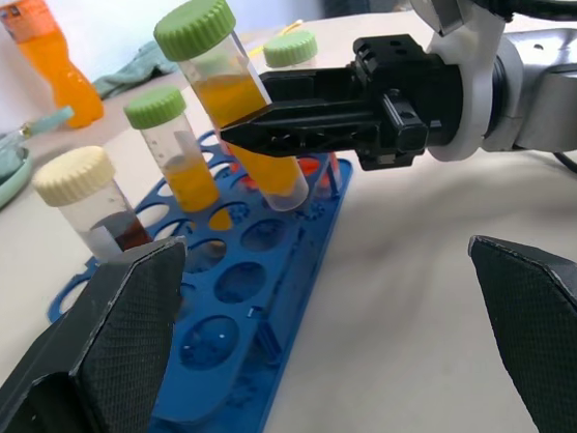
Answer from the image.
the surface at (x=483, y=207) distance from the surface at (x=308, y=134) (cm): 14.0
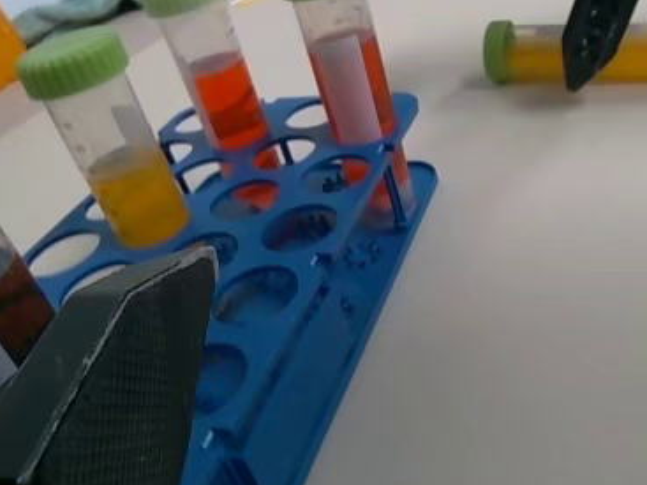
the surface at (x=483, y=67) distance from the surface at (x=547, y=313) (cm): 21.5
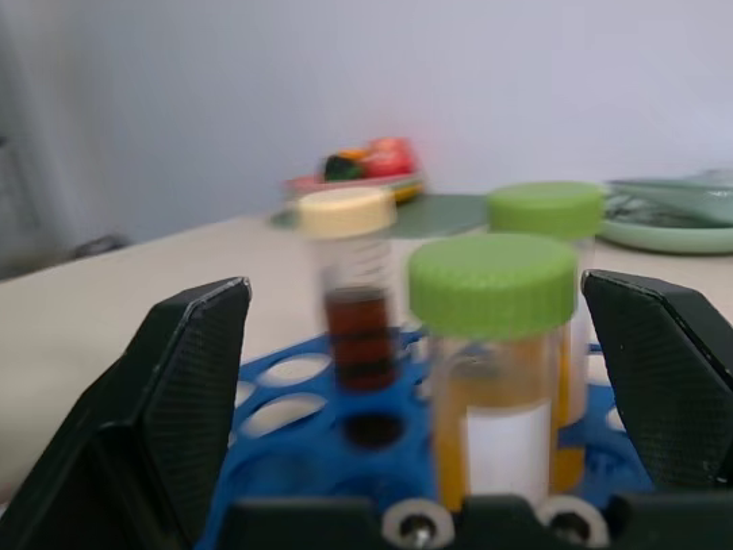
the surface at (x=196, y=310) distance from the surface at (x=598, y=445) (cm): 13.3
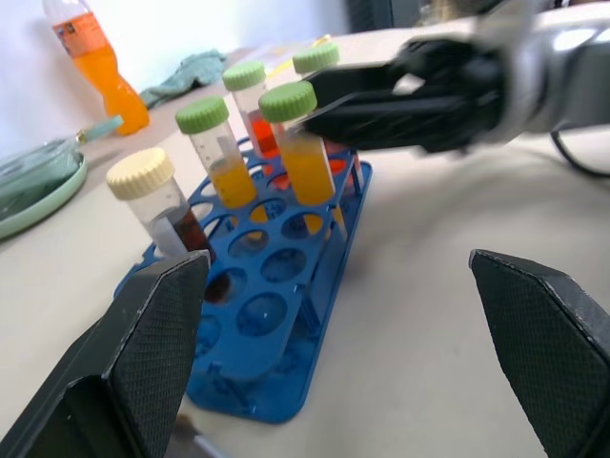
the surface at (x=467, y=231) distance from the surface at (x=448, y=110) (cm): 11.2
